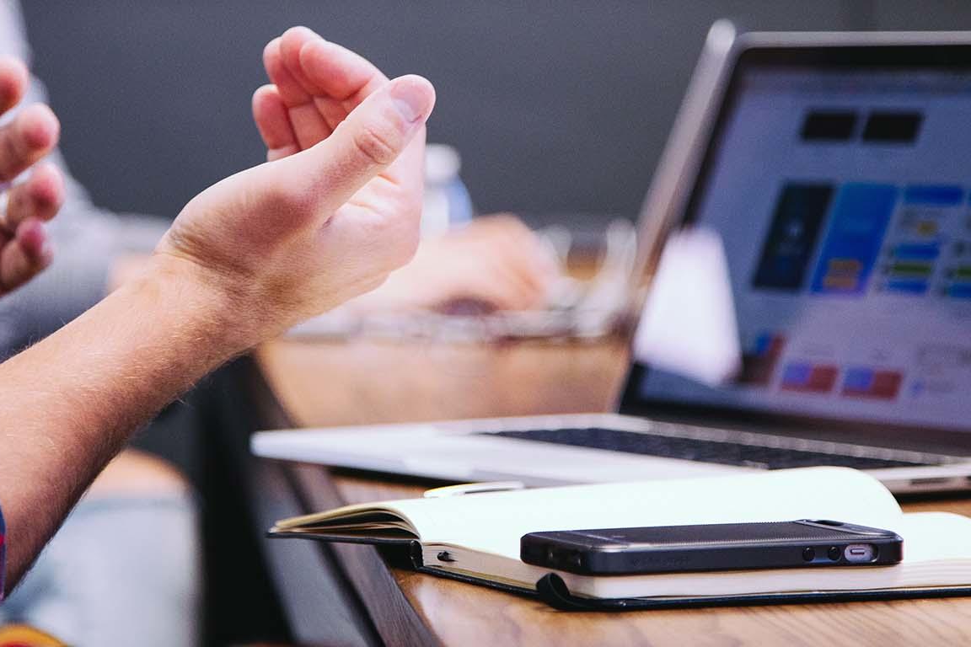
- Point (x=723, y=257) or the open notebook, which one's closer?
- The open notebook.
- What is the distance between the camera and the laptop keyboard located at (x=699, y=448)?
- Approx. 929 millimeters.
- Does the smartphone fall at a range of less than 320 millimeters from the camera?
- Nope.
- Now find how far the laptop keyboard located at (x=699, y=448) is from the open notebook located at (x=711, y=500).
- Approx. 207 millimeters.
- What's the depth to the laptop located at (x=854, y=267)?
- Approx. 988 millimeters.
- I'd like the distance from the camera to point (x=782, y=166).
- Approx. 1040 millimeters.
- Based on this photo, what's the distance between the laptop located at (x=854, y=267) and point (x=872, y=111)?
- Approx. 76 millimeters.
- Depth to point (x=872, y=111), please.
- Approx. 1012 millimeters.
